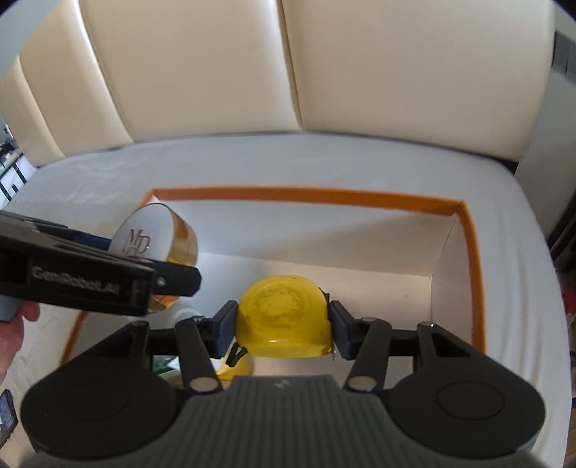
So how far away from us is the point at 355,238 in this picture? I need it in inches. 9.0 in
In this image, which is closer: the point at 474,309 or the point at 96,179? the point at 474,309
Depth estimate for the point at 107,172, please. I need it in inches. 21.9 in
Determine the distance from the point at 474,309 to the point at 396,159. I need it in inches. 12.7 in
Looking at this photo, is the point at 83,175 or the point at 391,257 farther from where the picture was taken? the point at 83,175
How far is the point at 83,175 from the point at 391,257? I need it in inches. 31.5 in
